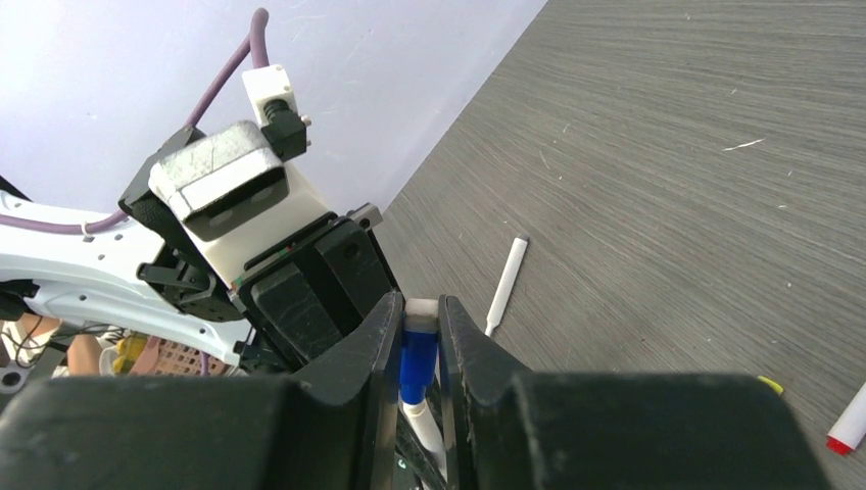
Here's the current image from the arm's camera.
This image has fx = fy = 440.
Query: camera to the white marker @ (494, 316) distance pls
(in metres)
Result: approx. 0.410 m
